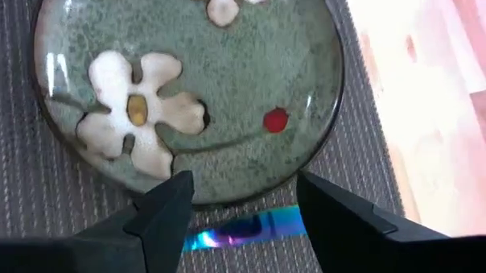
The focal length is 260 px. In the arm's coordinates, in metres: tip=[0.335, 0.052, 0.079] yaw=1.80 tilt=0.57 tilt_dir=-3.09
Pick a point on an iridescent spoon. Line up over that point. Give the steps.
Iridescent spoon: pixel (245, 226)
Going straight down, the gripper lands at: (230, 189)
Gap right in the picture ≈ 0.010 m
Gap up in the picture ≈ -0.026 m
Picture right, in the arm's axes = (cos(yaw), sin(yaw)) = (cos(1.80), sin(1.80)) = (-0.227, 0.974)
Picture up, in the arm's axes = (-sin(yaw), cos(yaw)) = (-0.974, -0.227)
Move = gap right × picture right + gap up × picture up = 0.010 × (-0.227, 0.974) + (-0.026) × (-0.974, -0.227) = (0.023, 0.016) m
Goal = tip + move = (0.335, 0.052) + (0.023, 0.016) = (0.358, 0.068) m
Distance to move = √(0.023² + 0.016²) = 0.028 m
Already lined up (within 0.02 m)? 0.028 ≥ 0.02, so no
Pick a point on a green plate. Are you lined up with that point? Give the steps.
Green plate: pixel (188, 84)
Going straight down, the gripper lands at: (230, 189)
Gap right in the picture ≈ -0.032 m
Gap up in the picture ≈ 0.076 m
Picture right, in the arm's axes = (cos(yaw), sin(yaw)) = (cos(1.80), sin(1.80)) = (-0.227, 0.974)
Picture up, in the arm's axes = (-sin(yaw), cos(yaw)) = (-0.974, -0.227)
Move = gap right × picture right + gap up × picture up = -0.032 × (-0.227, 0.974) + 0.076 × (-0.974, -0.227) = (-0.067, -0.048) m
Goal = tip + move = (0.335, 0.052) + (-0.067, -0.048) = (0.268, 0.004) m
Distance to move = √((-0.067)² + (-0.048)²) = 0.082 m
Lined up (within 0.02 m)? 0.082 ≥ 0.02, so no
